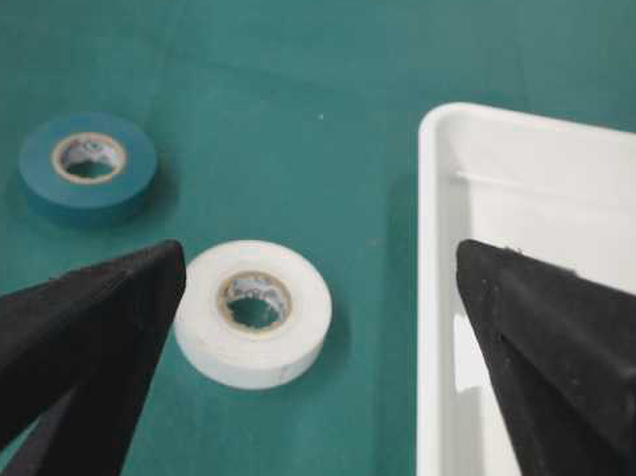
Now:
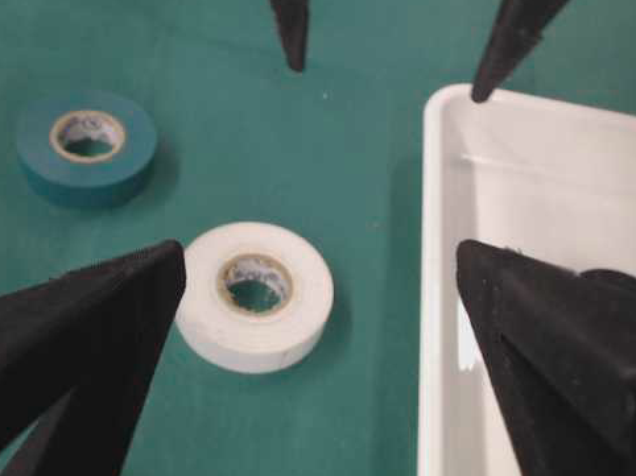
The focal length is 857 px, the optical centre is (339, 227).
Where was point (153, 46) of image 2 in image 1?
[152, 70]
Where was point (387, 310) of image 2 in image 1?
[385, 325]
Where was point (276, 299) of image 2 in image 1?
[275, 316]
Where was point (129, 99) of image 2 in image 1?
[129, 121]
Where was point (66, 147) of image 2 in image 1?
[67, 168]
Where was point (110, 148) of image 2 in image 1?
[110, 169]
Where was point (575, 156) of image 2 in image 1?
[568, 172]
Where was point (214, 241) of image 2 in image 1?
[214, 260]
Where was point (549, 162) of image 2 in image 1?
[543, 179]
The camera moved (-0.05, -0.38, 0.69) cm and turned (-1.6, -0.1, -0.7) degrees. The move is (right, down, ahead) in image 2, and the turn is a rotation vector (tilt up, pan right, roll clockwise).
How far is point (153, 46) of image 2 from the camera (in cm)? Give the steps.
In image 1: (152, 70)
Lens distortion: small
With the camera's turn undone = (152, 70) rotated by (1.6, 0.1, 0.7) degrees = (155, 43)
Parallax in y = 43 - 46 = -3 px, too small to triangulate
Estimated depth ≈ 51.7 cm
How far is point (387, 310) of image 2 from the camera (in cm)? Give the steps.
In image 1: (385, 325)
Lens distortion: small
With the camera's turn undone = (385, 325) rotated by (1.6, 0.1, 0.7) degrees = (385, 301)
Parallax in y = 301 - 310 = -9 px, too small to triangulate
Estimated depth ≈ 42.9 cm
